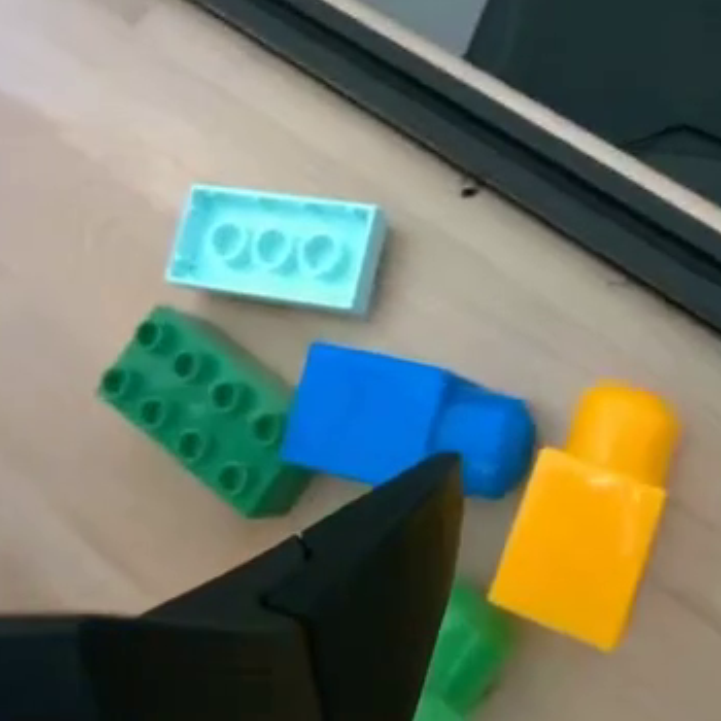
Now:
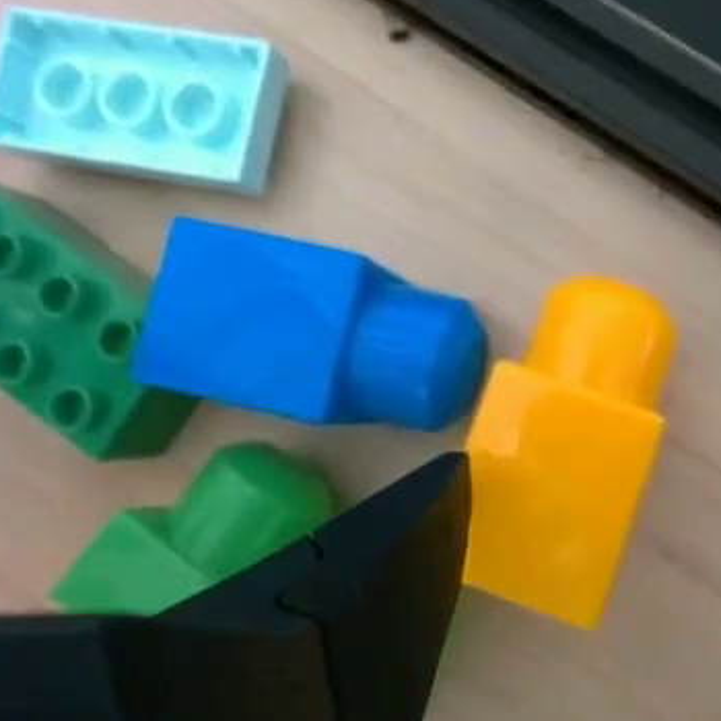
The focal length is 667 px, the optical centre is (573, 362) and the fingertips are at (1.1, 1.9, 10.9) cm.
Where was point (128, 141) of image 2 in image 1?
[271, 278]
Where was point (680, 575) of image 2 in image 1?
[687, 614]
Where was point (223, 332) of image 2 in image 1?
[346, 426]
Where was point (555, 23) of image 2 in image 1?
[581, 188]
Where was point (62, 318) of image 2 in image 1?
[226, 412]
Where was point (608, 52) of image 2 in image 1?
[621, 209]
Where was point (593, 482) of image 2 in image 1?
[614, 539]
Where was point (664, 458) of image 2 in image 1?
[670, 522]
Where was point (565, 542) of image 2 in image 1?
[590, 583]
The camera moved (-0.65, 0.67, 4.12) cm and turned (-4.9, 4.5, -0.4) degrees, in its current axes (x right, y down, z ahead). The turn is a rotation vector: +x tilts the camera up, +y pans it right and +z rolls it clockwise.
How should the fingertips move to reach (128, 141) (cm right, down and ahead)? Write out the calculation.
Same point in image 1: (271, 278)
Lens distortion: small
Corrected for the turn = (271, 278) rotated by (4.9, -4.5, 0.4) degrees = (201, 212)
Shift in x = 201 - 128 = 73 px
Pixels from centre = 201 - 573 = -372 px
Depth = (focal length * move right - pixels from centre * move ahead) / shift = (667 * (-0.65) - (-372) * 4.12) / 73 = (-433.55 - (-1532.64)) / 73 = 1099.09 / 73 = 15.1 cm
Right of the camera ~ -10.2 cm
Down from the camera ~ -5.1 cm
Offset = (right, down, depth) - fingertips = (-10.2, -5.1, 15.1) - (1.1, 1.9, 10.9) = (-11.3, -7.0, 4.2) cm
Would the fingertips close on that exact spot? no
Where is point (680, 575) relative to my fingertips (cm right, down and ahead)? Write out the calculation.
Same point in image 1: (687, 614)
Lens distortion: small
Corrected for the turn = (687, 614) rotated by (4.9, -4.5, 0.4) degrees = (630, 549)
Shift in x = 630 - 680 = -50 px
Pixels from centre = 630 - 573 = 57 px
Depth = (focal length * move right - pixels from centre * move ahead) / shift = (667 * (-0.65) - 57 * 4.12) / (-50) = (-433.55 - 234.84) / (-50) = -668.39 / (-50) = 13.4 cm
Right of the camera = (x - centre x) * depth / focal length = (680 - 573) * 13.4 / 667 = 2.1 cm
Down from the camera = (y - centre y) * depth / focal length = (575 - 362) * 13.4 / 667 = 4.3 cm
Offset = (right, down, depth) - fingertips = (2.1, 4.3, 13.4) - (1.1, 1.9, 10.9) = (1.0, 2.4, 2.5) cm
Would the fingertips close on that exact spot? no
